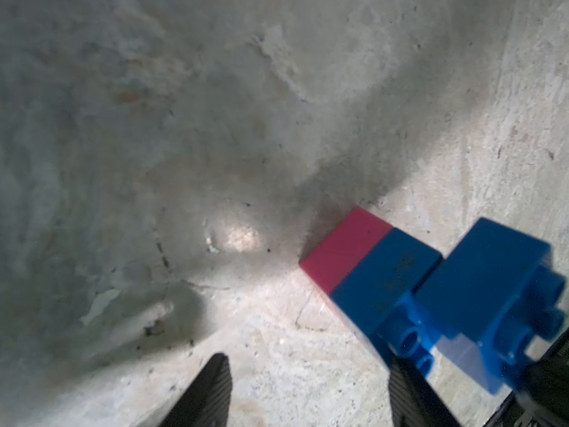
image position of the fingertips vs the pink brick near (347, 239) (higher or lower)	lower
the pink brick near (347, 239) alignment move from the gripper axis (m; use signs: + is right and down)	(+0.02, -0.02)
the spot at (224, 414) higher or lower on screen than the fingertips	lower
